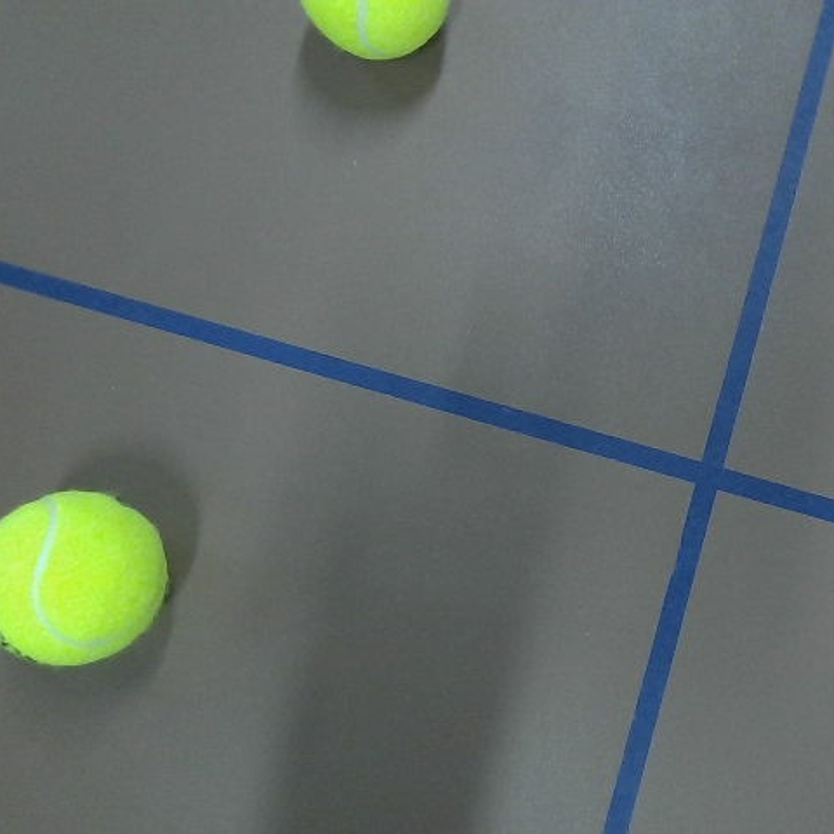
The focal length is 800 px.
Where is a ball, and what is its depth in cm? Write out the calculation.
Position in the image: (75, 581)
Opposite edges: (74, 492), (74, 664)
Size in pixels = 664 - 492 = 172 px
Physical size: about 6.5 cm
Distance = focal length * physical size / size in pixels = 800 * 6.5 / 172 = 30.2 cm
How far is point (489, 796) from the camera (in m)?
0.34
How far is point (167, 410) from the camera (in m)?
0.36
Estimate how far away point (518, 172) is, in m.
0.38
